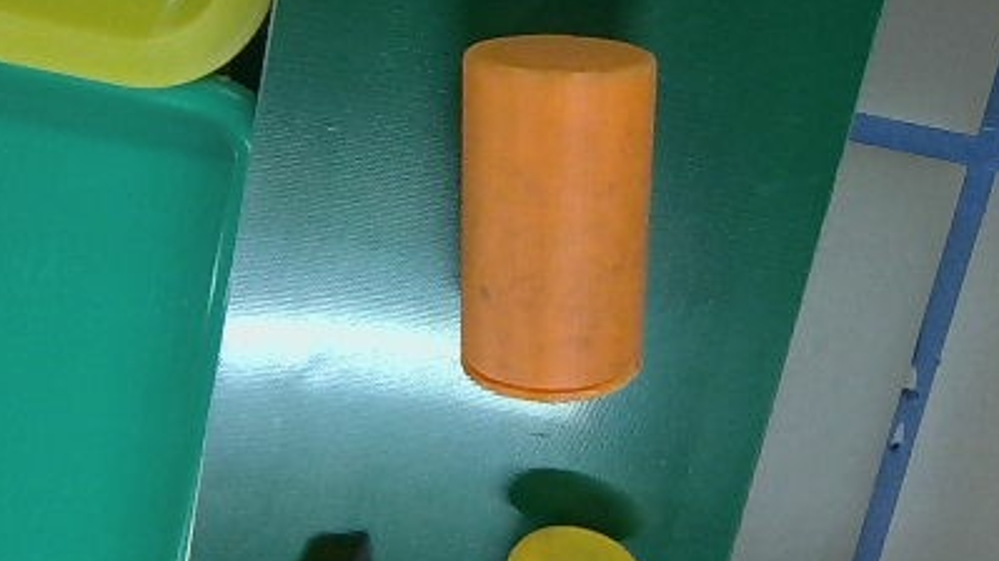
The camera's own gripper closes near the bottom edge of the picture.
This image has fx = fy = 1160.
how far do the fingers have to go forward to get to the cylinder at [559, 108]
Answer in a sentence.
For the fingertips to be even with the cylinder at [559, 108], the arm must advance 10.4 centimetres.
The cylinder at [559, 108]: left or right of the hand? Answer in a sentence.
From the hand's current position, the cylinder at [559, 108] is to the left.
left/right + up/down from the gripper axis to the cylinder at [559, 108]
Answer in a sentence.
The alignment correction needed for the cylinder at [559, 108] in gripper coordinates is 2.9 centimetres to the left and 5.2 centimetres up.
